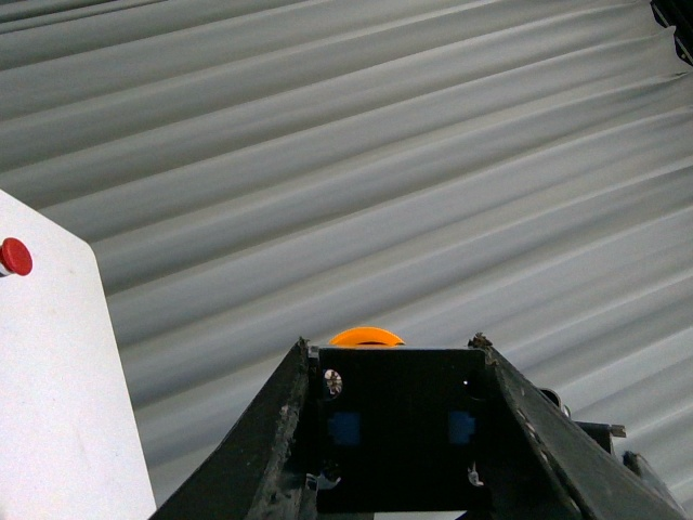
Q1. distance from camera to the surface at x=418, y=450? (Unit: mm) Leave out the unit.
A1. 82

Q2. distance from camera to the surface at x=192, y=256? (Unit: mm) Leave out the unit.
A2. 970

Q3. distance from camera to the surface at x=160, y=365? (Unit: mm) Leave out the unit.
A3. 899

